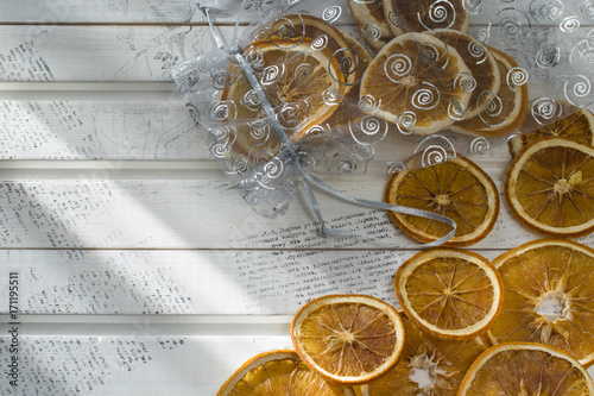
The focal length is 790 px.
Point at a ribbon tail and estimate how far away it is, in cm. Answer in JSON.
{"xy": [376, 206], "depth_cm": 39.6}
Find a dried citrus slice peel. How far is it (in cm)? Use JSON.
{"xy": [279, 378], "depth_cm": 38.5}
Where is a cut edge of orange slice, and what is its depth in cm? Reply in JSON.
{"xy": [346, 333], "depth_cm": 38.0}
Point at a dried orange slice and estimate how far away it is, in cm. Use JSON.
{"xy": [425, 365], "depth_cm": 38.7}
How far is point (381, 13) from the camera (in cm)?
38.0
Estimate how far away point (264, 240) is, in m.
0.404
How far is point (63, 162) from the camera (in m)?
0.409
